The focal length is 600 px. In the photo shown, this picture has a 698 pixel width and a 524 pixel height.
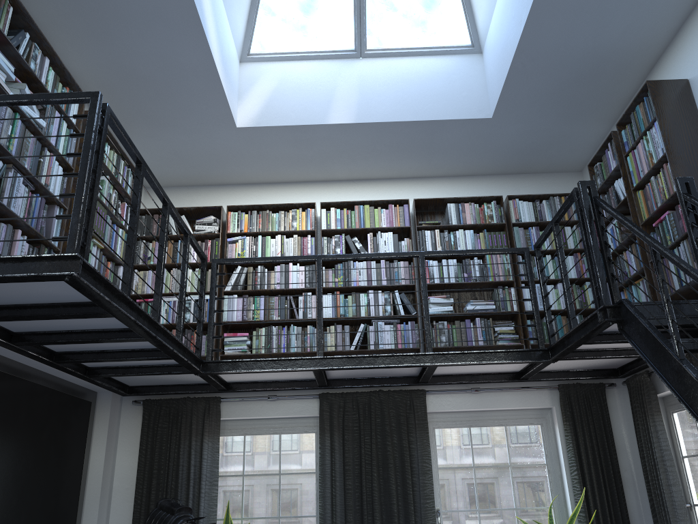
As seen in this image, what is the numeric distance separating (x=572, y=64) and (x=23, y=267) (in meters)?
3.99

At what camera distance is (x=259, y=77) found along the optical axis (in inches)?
215

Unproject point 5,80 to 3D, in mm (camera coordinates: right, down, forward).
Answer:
(-1850, -847, 3250)

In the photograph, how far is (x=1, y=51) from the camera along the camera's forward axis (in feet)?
10.9

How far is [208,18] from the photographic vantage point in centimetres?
429

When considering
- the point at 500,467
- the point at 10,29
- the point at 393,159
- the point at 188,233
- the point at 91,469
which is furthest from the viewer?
the point at 393,159

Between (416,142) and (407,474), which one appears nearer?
(407,474)

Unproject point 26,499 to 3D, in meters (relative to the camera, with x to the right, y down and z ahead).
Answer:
(-2.13, 1.73, 3.99)

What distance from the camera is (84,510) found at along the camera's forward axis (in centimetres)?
482

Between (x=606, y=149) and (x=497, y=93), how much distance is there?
3.30ft

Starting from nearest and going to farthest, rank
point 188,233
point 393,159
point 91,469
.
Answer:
point 188,233 → point 91,469 → point 393,159

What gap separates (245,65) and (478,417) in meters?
3.82

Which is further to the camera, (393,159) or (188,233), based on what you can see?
(393,159)

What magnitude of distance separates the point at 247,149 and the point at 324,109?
83 centimetres

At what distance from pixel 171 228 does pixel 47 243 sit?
2149 millimetres

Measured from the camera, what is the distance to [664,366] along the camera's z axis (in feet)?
9.95

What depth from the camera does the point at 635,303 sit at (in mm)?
3477

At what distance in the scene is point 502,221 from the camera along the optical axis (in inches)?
225

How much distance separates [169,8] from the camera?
396cm

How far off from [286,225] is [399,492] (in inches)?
100

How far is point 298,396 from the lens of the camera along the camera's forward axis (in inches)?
209

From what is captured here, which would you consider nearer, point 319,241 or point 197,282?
point 197,282

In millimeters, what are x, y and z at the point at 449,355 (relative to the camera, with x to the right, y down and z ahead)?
(762, 894, 4579)
